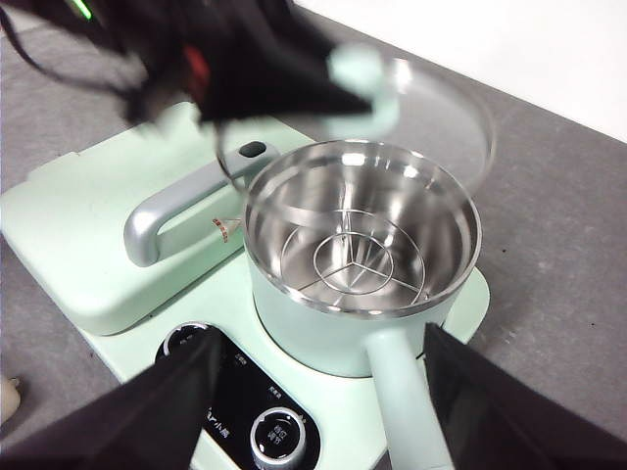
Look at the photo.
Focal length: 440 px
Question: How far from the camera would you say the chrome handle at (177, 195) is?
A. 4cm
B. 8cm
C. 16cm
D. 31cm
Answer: D. 31cm

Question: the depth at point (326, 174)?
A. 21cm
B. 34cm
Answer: B. 34cm

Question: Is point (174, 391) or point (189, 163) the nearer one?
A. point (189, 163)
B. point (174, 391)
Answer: B. point (174, 391)

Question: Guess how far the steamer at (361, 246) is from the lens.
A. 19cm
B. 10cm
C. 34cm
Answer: C. 34cm

